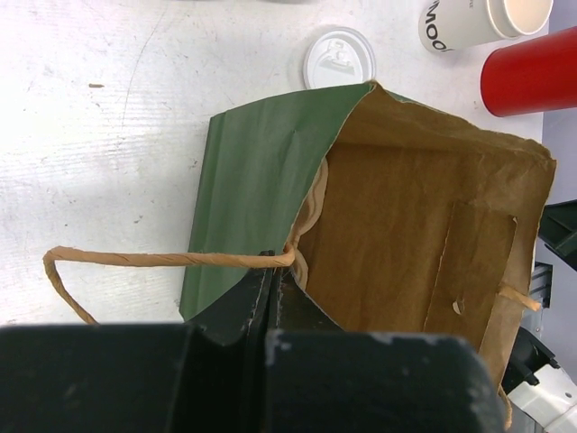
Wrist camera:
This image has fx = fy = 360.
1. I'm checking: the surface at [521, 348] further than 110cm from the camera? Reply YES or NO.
NO
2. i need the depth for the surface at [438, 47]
about 47.2cm
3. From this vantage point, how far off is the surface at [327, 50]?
about 41.2cm
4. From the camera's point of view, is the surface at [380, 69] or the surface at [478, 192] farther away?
the surface at [380, 69]
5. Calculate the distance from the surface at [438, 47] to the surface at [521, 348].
about 41.6cm
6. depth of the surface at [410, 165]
about 24.2cm
